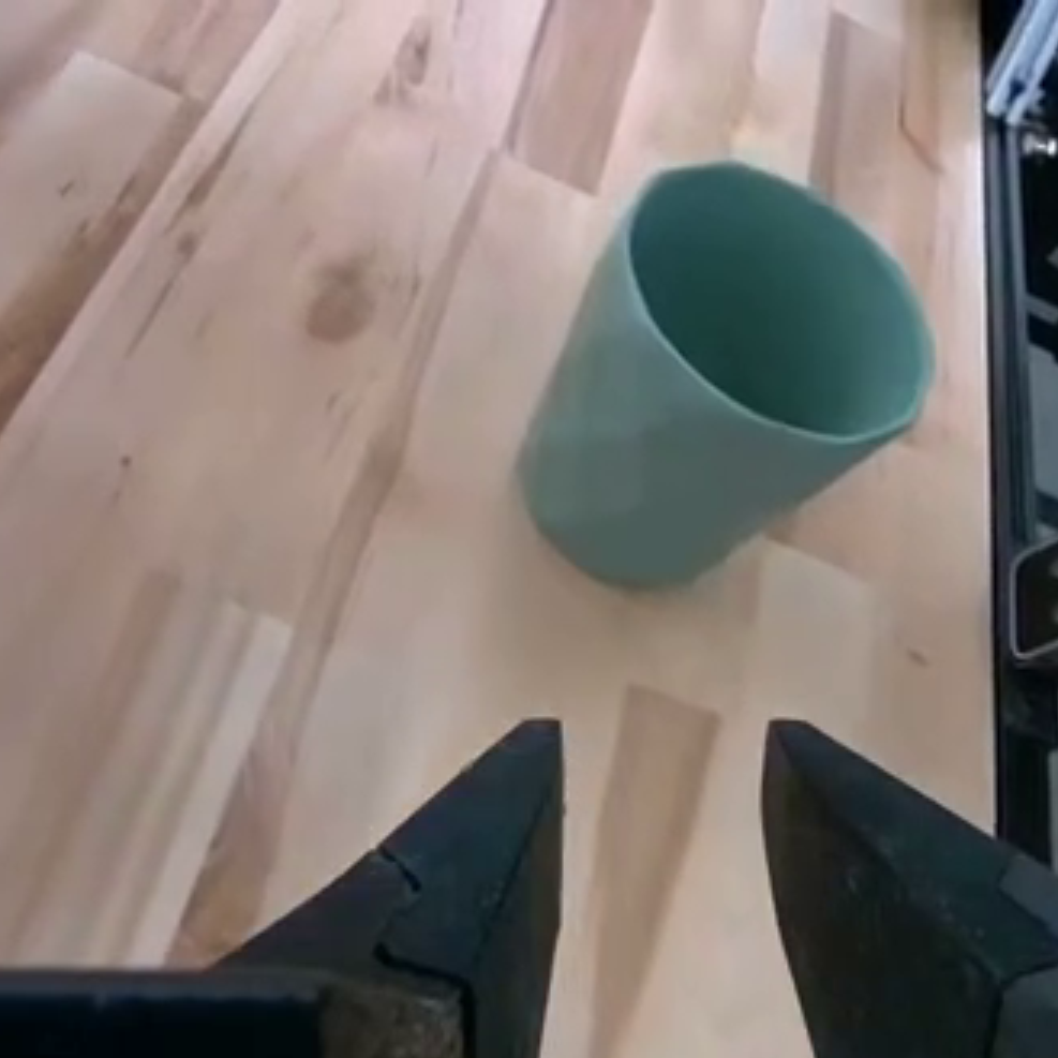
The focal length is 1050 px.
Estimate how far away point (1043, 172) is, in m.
0.67
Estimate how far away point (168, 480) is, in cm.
28.1
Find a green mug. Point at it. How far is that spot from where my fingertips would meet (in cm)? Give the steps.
Where the fingertips would meet: pixel (679, 769), depth ≈ 11.0 cm
Green mug: pixel (744, 310), depth ≈ 30.9 cm
Forward = object depth - fingertip depth = 30.9 - 11.0 = 19.9 cm
Right of the fingertips ≈ 3.8 cm
Down from the fingertips ≈ -10.1 cm
Straight-line distance = √(forward² + right² + down²) = √(19.9² + 3.8² + (-10.1)²) = 22.6 cm
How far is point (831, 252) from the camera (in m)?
0.29
